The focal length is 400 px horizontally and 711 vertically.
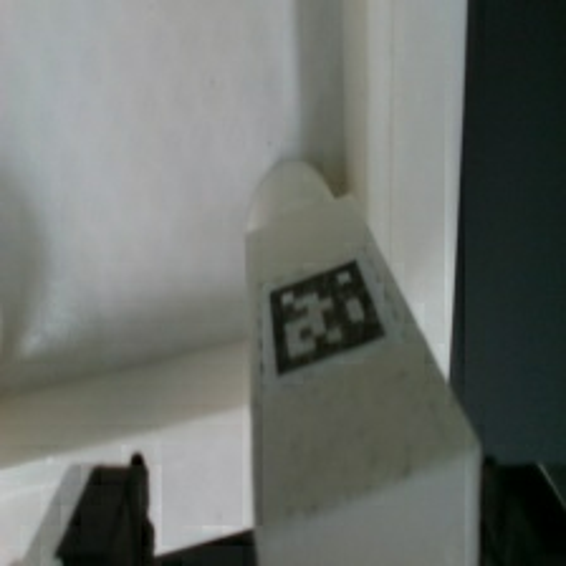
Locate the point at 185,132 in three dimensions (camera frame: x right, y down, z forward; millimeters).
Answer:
(-33, -26, 128)

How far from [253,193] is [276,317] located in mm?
56

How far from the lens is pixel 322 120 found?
13.3 cm

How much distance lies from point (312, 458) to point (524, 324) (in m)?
0.141

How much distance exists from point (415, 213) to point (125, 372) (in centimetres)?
10.0

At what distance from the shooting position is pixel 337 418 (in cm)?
6.4

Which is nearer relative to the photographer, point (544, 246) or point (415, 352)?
point (415, 352)

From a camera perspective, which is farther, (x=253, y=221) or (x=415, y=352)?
(x=253, y=221)

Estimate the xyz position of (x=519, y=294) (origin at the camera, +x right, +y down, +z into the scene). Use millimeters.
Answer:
(94, 4, 162)

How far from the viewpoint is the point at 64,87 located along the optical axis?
121 mm

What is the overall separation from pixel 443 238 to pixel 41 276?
0.418ft

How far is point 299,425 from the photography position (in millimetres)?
64

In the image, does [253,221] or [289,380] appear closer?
[289,380]

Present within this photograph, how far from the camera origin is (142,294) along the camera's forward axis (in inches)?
5.34

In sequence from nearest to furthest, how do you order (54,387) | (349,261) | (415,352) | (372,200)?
(415,352), (349,261), (372,200), (54,387)

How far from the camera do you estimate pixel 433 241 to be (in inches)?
4.74

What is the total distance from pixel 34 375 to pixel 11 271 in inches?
0.84

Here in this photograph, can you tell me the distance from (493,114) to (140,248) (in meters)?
0.126

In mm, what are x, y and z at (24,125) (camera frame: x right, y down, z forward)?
(-80, -26, 121)

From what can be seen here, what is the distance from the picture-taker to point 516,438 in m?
0.178

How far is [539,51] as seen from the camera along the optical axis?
0.462 feet

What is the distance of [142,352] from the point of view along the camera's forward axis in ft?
0.456

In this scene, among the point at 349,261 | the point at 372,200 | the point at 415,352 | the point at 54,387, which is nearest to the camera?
the point at 415,352
